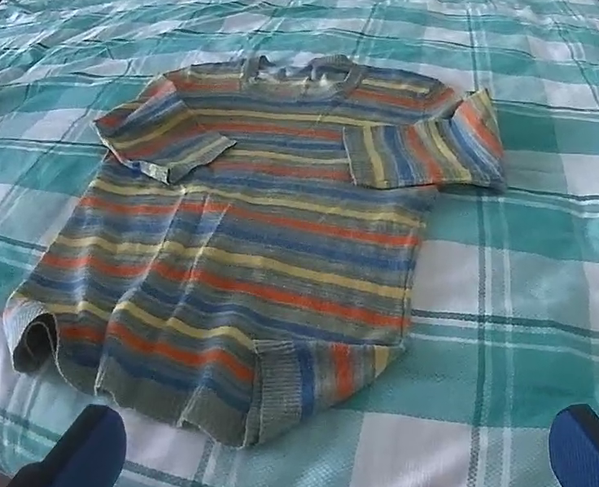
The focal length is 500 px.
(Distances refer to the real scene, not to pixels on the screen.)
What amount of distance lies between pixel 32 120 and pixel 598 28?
3.231 feet

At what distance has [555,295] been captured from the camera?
0.375 metres

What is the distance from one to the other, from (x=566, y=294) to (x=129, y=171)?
17.82 inches

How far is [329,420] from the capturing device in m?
0.318

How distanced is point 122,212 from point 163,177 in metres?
0.057

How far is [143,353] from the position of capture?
0.351 m

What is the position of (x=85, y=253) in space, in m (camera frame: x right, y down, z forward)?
(-0.201, 0.008, 0.441)

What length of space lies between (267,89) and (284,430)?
44.3 cm

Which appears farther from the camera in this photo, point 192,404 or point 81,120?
point 81,120

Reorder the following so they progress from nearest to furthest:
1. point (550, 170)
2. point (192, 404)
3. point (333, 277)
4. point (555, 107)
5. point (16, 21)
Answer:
point (192, 404), point (333, 277), point (550, 170), point (555, 107), point (16, 21)

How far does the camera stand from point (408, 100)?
577 mm

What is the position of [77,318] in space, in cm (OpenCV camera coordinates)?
(-18.3, 6.0, 38.2)

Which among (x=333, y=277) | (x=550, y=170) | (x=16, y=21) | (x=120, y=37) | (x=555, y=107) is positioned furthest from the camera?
(x=16, y=21)

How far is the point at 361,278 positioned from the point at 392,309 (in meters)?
0.038

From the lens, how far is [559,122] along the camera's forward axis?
0.543 meters

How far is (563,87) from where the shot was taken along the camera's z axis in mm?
599

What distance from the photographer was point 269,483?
29.1cm

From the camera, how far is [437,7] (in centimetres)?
84.4

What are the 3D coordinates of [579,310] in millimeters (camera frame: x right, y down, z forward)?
(228, 54, 361)

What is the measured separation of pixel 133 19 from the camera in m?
0.892

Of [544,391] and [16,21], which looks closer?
[544,391]

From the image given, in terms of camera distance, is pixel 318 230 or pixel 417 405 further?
pixel 318 230

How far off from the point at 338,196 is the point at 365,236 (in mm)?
59
